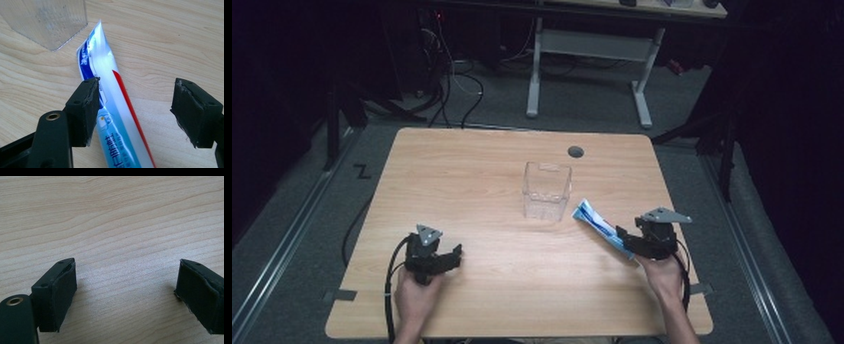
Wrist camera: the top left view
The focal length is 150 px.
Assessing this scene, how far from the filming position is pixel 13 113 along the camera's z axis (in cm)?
17.8

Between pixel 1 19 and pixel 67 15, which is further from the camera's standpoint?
pixel 1 19

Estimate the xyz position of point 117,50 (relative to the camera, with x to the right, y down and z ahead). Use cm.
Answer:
(0.8, -5.0, 22.4)

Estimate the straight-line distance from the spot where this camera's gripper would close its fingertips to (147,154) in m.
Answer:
0.053

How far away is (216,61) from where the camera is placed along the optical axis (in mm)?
206

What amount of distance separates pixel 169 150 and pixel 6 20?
0.918ft

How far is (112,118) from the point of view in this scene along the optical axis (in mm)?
133

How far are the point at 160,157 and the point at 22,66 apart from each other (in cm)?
20.5

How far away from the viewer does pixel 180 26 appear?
249 mm

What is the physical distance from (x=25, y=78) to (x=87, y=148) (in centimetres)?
12.3

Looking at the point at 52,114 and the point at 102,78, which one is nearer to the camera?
the point at 52,114

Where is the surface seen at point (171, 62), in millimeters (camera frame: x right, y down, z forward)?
(83, -30, 208)

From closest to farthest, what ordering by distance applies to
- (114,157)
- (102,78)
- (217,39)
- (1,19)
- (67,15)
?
1. (114,157)
2. (102,78)
3. (67,15)
4. (217,39)
5. (1,19)

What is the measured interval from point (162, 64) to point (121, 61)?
2.23 inches

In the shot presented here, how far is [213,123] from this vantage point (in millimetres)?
68

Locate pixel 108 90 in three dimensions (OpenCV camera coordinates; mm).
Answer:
(-3, 6, 149)

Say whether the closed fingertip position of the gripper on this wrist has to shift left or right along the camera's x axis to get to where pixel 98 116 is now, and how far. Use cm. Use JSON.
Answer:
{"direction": "left", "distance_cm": 2.9}

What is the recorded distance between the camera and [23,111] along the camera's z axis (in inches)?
7.04

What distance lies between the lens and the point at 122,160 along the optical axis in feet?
0.379

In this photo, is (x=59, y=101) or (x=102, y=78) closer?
(x=102, y=78)

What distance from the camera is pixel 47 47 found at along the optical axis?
0.227 meters

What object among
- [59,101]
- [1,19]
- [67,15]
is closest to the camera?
[59,101]

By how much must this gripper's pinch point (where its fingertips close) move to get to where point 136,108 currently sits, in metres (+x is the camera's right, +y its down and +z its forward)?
(0.011, 0.022, 0.063)

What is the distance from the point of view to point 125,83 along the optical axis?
19.3 centimetres

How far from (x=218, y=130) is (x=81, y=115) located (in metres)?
0.065

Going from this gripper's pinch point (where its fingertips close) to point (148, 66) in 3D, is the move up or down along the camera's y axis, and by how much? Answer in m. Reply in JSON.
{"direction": "up", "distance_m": 0.031}
